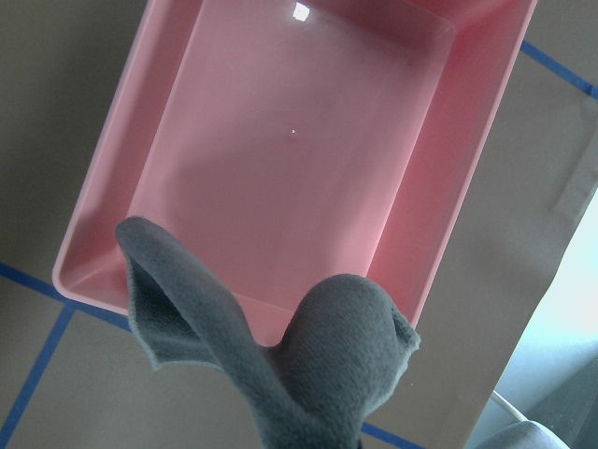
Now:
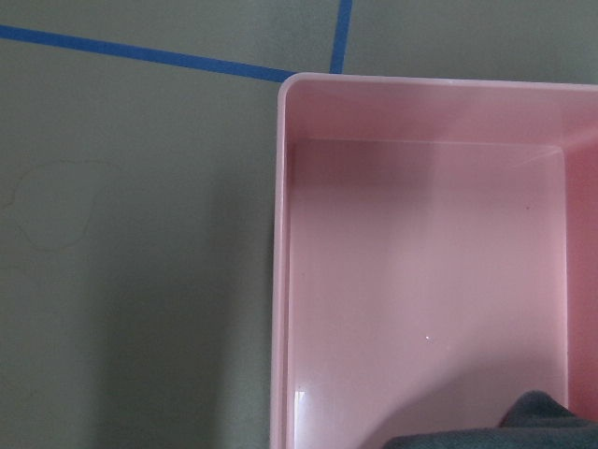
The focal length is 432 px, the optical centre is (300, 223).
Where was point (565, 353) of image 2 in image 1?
[395, 194]
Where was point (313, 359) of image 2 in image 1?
[183, 119]
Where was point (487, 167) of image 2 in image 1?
[389, 16]
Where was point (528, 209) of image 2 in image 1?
[410, 65]
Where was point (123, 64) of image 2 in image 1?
out of view
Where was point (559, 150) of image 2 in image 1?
[452, 26]
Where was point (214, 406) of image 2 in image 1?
[82, 127]
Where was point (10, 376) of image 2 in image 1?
out of view
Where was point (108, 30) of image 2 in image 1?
out of view
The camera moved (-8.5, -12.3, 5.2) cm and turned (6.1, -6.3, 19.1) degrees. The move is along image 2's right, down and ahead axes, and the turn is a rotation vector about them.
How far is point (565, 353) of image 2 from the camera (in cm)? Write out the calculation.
In image 1: (395, 194)
Lens distortion: small
Without the rotation = (395, 194) rotated by (-6.1, 6.3, -19.1) degrees = (437, 201)
Parallax in y = 201 − 353 = -152 px
Pixels from centre = 201 − 223 = -22 px
Depth = (focal length × move down − pixels from centre × move ahead) ÷ parallax = (432 × (-12.3) − (-22) × 5.2) ÷ (-152) = (-5313.6 − (-114.4)) ÷ (-152) = -5199.2 ÷ (-152) = 34.2 cm
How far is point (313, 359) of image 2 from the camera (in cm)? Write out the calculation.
In image 1: (183, 119)
Lens distortion: small
Without the rotation = (183, 119) rotated by (-6.1, 6.3, -19.1) degrees = (214, 202)
Parallax in y = 202 − 359 = -157 px
Pixels from centre = 202 − 223 = -21 px
Depth = (focal length × move down − pixels from centre × move ahead) ÷ parallax = (432 × (-12.3) − (-21) × 5.2) ÷ (-157) = (-5313.6 − (-109.2)) ÷ (-157) = -5204.4 ÷ (-157) = 33.1 cm
